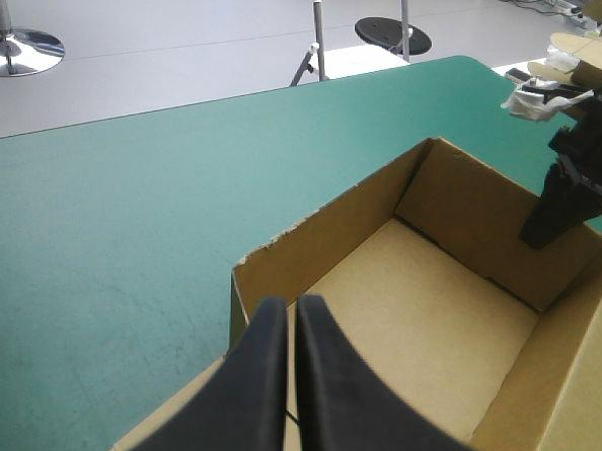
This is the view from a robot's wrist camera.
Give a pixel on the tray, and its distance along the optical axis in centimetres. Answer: 414,317, 46.7cm
